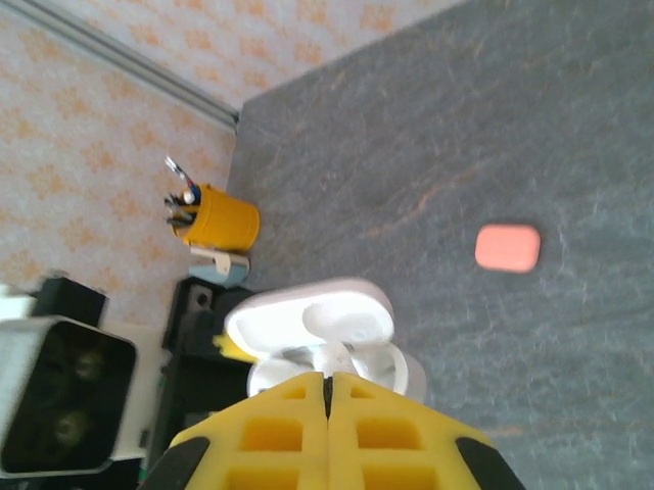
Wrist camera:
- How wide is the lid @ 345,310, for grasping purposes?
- 2.0 centimetres
